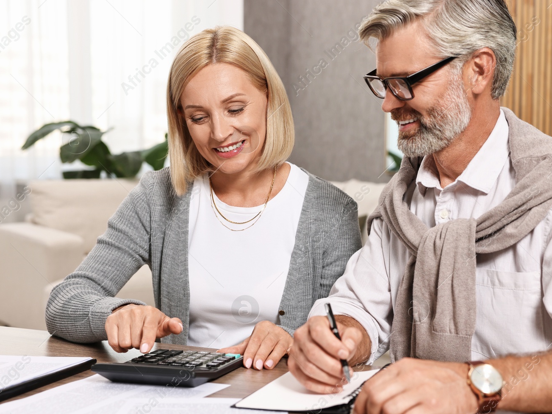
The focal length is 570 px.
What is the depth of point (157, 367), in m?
0.957
